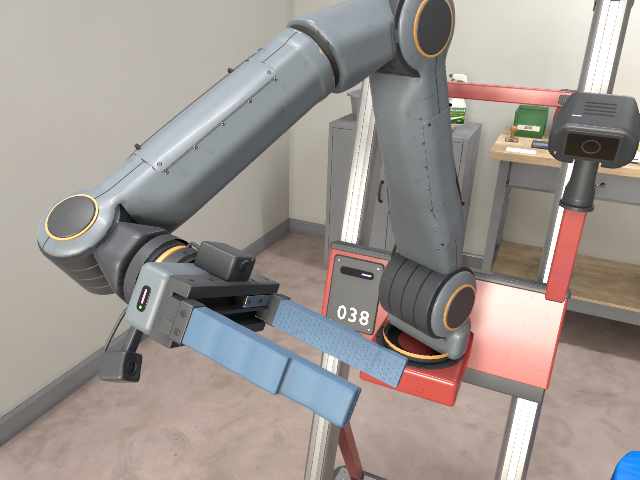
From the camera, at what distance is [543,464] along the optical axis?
1.849 metres

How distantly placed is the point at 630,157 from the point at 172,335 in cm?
64.3

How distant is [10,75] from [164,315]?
1.658 metres

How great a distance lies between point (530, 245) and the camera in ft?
9.885

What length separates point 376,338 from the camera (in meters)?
0.899

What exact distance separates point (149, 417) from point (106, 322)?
480 mm

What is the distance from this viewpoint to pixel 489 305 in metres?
0.914

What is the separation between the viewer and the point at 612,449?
1.923 metres

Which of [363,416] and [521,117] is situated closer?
[363,416]

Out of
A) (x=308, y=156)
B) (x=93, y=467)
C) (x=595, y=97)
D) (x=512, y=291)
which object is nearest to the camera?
(x=595, y=97)

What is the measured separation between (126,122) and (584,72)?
1.775 m

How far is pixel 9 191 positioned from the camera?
5.612 feet

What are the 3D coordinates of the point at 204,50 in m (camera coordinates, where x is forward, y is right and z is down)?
(2.491, -0.553, -0.908)

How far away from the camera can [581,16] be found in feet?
8.417

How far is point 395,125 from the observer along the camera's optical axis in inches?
25.72

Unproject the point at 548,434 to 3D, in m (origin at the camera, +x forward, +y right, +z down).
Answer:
(1.983, 0.872, 0.742)

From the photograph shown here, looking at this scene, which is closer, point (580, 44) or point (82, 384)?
point (82, 384)

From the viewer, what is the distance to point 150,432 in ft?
6.344

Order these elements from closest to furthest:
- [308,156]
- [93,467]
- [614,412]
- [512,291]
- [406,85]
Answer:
[406,85], [512,291], [93,467], [614,412], [308,156]

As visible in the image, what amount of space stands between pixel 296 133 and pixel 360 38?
116.37 inches

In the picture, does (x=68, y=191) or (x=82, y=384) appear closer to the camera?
(x=68, y=191)

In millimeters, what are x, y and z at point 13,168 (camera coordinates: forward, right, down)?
(1708, -1007, -235)

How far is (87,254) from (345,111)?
295.9 cm
